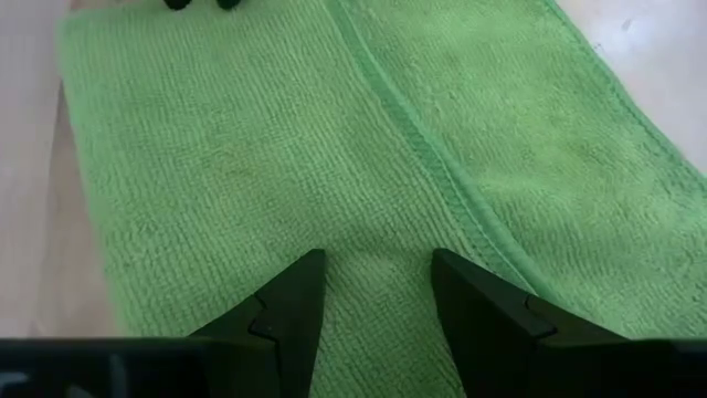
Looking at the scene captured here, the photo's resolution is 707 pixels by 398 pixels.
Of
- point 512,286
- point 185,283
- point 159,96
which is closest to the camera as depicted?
point 512,286

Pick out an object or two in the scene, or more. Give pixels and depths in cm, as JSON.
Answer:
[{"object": "towel", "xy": [276, 144], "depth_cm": 12.5}]

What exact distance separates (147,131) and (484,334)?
124 mm

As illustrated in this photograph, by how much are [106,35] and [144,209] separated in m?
0.079

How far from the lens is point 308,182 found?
12.0 cm

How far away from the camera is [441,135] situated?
129 millimetres

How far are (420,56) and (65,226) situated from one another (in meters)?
0.140

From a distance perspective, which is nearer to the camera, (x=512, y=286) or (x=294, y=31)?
(x=512, y=286)

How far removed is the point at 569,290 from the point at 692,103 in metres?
0.101

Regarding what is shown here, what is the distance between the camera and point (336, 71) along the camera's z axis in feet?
0.450

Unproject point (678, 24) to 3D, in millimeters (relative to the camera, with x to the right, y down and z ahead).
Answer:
(144, -77, 157)

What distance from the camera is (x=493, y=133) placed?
0.131 meters

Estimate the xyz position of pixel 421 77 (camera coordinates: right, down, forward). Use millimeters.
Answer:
(27, -48, 139)

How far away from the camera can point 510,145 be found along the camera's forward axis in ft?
0.424

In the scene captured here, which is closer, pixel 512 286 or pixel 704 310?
pixel 512 286

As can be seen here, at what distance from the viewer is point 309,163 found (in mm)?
123

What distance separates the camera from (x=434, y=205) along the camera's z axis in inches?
4.61

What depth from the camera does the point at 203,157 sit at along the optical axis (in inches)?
4.86
